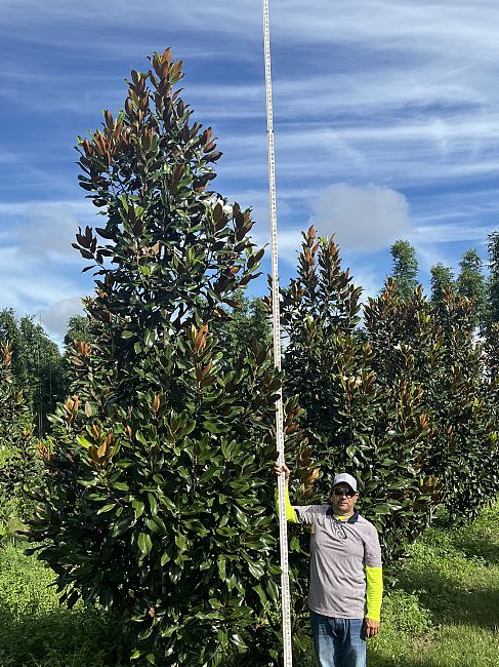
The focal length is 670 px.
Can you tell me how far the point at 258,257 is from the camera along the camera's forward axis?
5880 mm

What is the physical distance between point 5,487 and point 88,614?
230 inches

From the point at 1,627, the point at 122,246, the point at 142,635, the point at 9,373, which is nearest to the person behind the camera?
the point at 142,635

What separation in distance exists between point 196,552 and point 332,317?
411 cm

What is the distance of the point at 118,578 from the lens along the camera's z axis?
491cm

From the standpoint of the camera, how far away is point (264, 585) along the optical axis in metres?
5.04

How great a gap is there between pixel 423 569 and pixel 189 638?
657 centimetres

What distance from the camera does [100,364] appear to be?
5.96 meters

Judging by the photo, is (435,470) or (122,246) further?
(435,470)

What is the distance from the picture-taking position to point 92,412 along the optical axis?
5.42 metres

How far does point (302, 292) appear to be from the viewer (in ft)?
26.9

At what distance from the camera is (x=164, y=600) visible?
480 cm

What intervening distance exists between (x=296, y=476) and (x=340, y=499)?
527mm

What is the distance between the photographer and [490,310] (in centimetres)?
3879

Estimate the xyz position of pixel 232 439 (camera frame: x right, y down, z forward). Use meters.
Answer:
(-0.14, 0.84, 5.25)

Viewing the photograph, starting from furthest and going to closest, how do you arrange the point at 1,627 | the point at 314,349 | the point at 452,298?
1. the point at 452,298
2. the point at 314,349
3. the point at 1,627

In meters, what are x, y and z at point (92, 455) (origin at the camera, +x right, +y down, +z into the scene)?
(-1.09, 0.84, 4.57)

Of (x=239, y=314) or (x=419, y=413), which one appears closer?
(x=239, y=314)

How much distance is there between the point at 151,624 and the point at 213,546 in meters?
0.74

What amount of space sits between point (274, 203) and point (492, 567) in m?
7.98

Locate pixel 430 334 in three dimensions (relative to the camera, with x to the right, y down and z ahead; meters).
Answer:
(3.44, 0.02, 13.03)

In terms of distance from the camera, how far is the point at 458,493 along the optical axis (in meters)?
13.0

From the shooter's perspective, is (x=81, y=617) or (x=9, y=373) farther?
(x=9, y=373)
